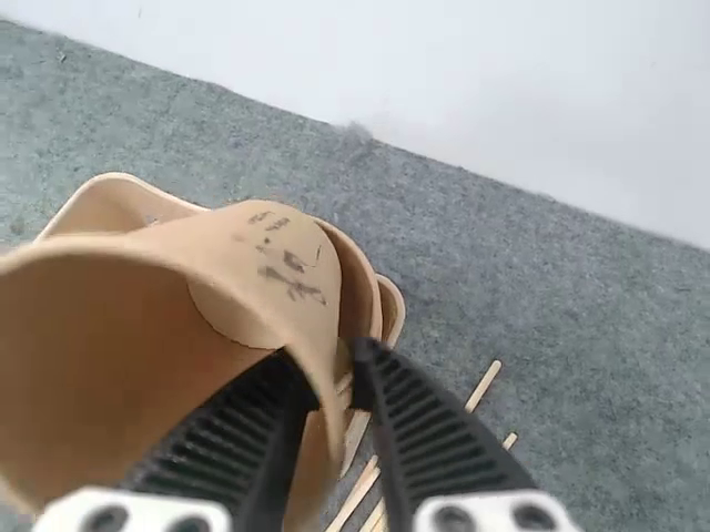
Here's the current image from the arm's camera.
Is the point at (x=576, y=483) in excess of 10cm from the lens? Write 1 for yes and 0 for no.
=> 1
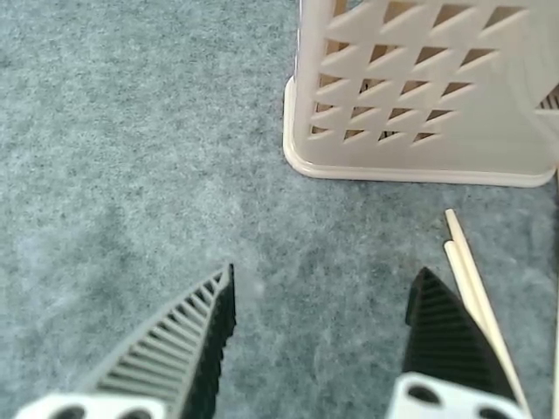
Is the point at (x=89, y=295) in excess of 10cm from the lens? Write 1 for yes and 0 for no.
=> 1
